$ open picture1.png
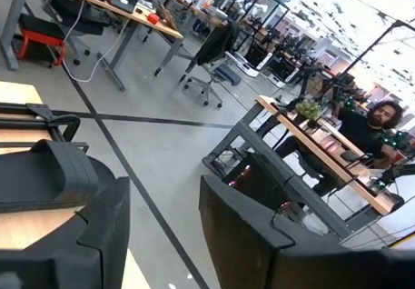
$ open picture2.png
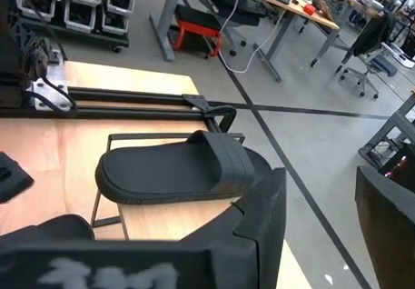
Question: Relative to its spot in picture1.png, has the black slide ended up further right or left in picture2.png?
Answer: right

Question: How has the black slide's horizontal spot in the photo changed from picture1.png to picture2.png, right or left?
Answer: right

